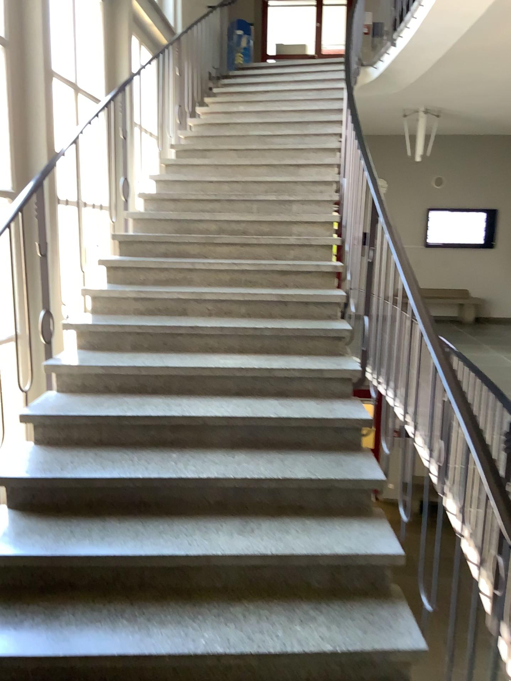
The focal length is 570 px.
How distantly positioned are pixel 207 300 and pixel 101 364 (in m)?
0.82

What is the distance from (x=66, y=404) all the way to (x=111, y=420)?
26 centimetres

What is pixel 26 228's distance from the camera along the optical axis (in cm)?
342

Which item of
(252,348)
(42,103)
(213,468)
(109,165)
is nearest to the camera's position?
(213,468)

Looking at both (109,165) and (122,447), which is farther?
(109,165)

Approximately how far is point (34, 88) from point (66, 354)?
1619 mm

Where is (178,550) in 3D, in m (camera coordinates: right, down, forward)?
(-0.28, 0.79, 2.08)

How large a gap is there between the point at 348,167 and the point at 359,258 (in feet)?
1.99

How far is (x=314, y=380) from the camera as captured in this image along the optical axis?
9.64 ft

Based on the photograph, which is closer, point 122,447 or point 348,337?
point 122,447

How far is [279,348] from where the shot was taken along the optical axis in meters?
3.16

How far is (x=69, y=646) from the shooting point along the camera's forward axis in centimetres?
180

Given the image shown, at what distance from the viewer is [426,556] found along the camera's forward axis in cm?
187

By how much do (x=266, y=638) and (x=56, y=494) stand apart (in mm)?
1042

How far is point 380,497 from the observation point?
234 cm

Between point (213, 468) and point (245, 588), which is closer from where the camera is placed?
point (245, 588)

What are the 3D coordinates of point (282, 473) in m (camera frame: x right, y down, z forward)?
(0.11, 0.58, 2.33)

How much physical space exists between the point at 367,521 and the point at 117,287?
2.16 metres

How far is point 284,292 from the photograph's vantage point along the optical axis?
3.56m

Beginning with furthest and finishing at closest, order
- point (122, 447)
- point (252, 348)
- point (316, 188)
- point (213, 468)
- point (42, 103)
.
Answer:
point (316, 188) → point (42, 103) → point (252, 348) → point (122, 447) → point (213, 468)

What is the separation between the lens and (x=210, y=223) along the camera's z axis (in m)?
4.32

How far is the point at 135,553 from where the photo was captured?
81.2 inches

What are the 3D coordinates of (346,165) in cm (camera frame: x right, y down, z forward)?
(60, -110, 371)
